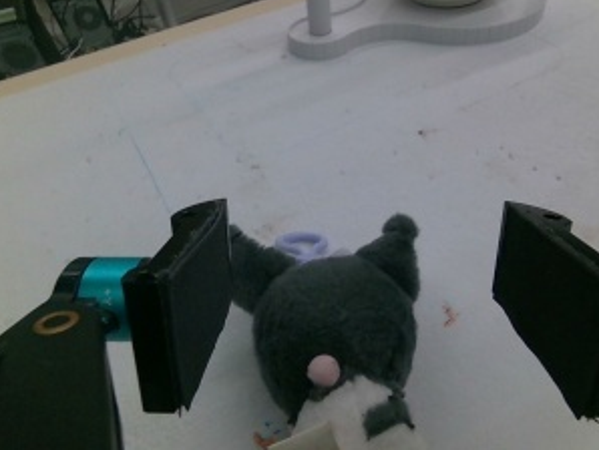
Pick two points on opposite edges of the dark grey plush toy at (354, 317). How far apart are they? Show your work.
Actual span ~ 5.6 cm
Edges: (254, 325), (410, 313)
Span in pixels = sqrt((410 - 254)**2 + (325 - 313)**2) = 156 px
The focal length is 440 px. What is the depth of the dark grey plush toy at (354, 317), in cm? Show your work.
Depth = focal length * actual span / span in pixels = 440 * 5.6 / 156 = 15.8 cm
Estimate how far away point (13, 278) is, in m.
0.230
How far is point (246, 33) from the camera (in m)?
0.413
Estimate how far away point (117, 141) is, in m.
0.308
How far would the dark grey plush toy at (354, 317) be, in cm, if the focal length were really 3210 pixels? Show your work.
Depth = focal length * actual span / span in pixels = 3210 * 5.6 / 156 = 115.2 cm
